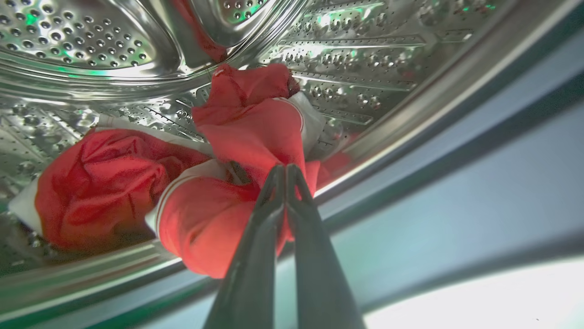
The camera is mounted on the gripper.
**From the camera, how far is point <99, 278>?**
It's 14.3 centimeters away.

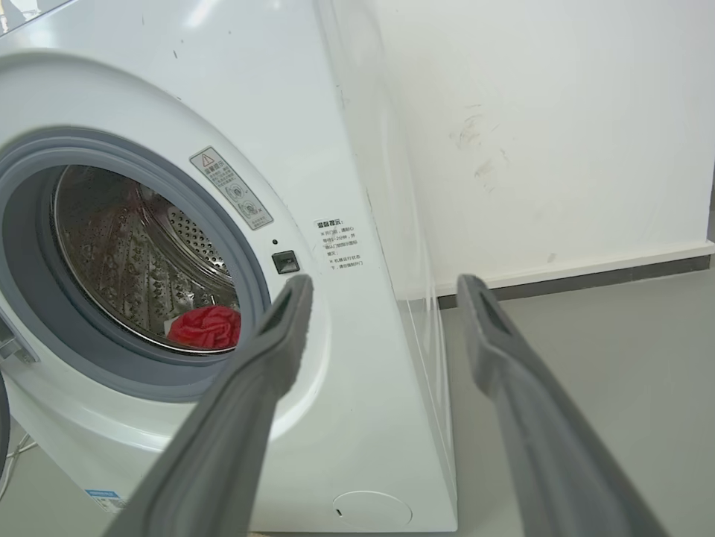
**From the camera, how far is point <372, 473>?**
It's 47.5 centimeters away.

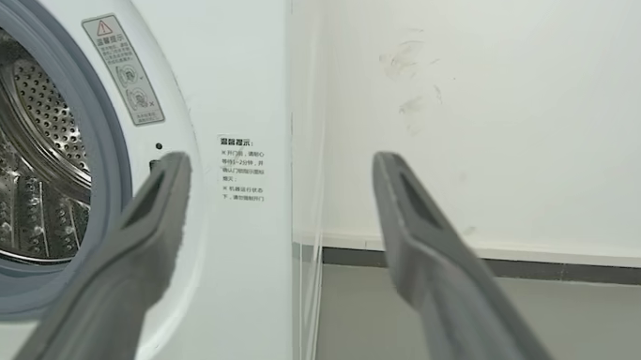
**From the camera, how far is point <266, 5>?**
It's 27.1 centimeters away.

